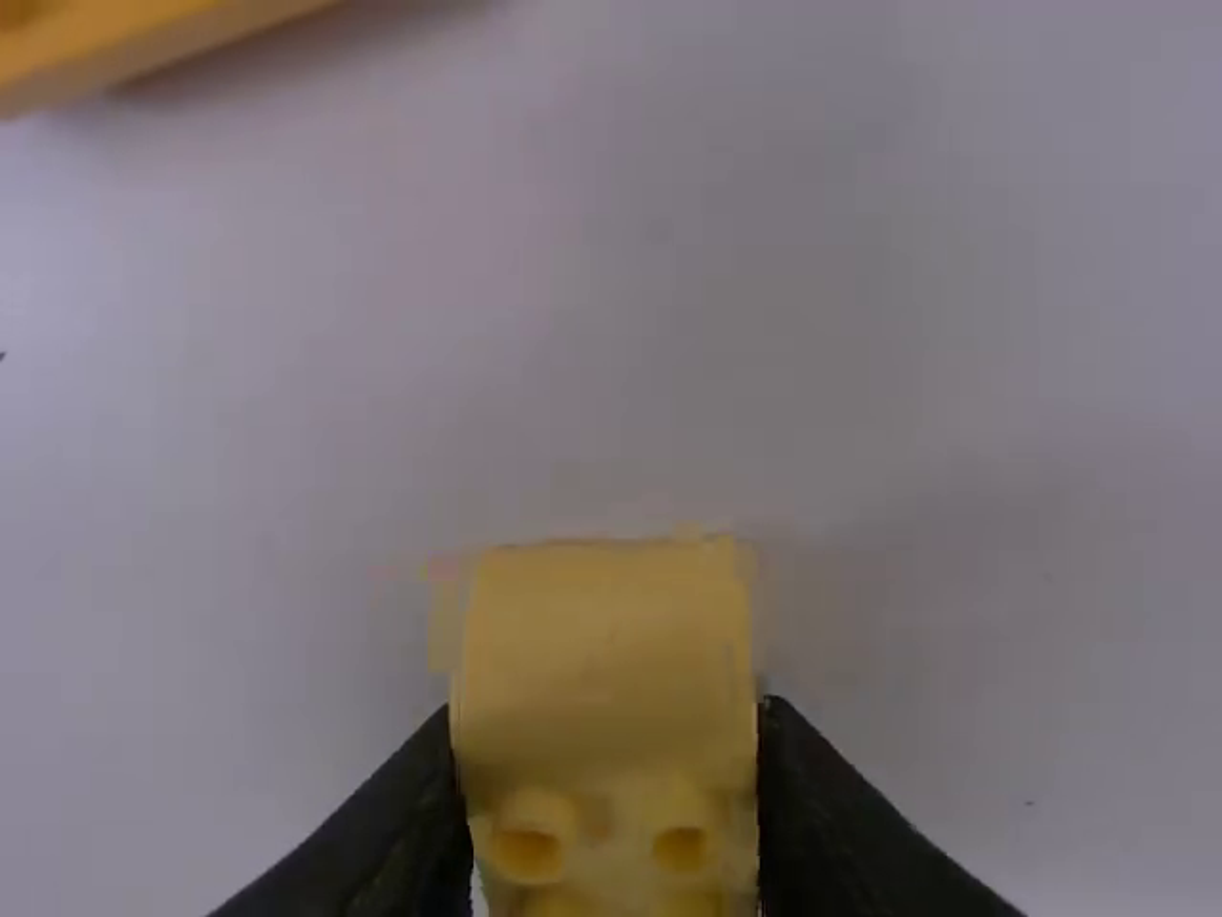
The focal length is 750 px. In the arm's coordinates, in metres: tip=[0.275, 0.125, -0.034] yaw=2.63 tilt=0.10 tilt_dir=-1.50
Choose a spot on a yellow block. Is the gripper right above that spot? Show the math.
Yellow block: pixel (608, 660)
Going straight down, the gripper lands at: (618, 742)
Error right in the image ≈ -0.001 m
Error up in the image ≈ 0.021 m
Image right, in the arm's axes = (cos(yaw), sin(yaw)) = (cos(2.63), sin(2.63)) = (-0.872, 0.490)
Image up, in the arm's axes = (-sin(yaw), cos(yaw)) = (-0.490, -0.872)
Move = error right × image right + error up × image up = -0.001 × (-0.872, 0.490) + 0.021 × (-0.490, -0.872) = (-0.009, -0.019) m
Target = tip + move = (0.275, 0.125) + (-0.009, -0.019) = (0.266, 0.106) m
Length of the move = √((-0.009)² + (-0.019)²) = 0.021 m
Lined up (within 0.02 m)? 0.021 ≥ 0.02, so no
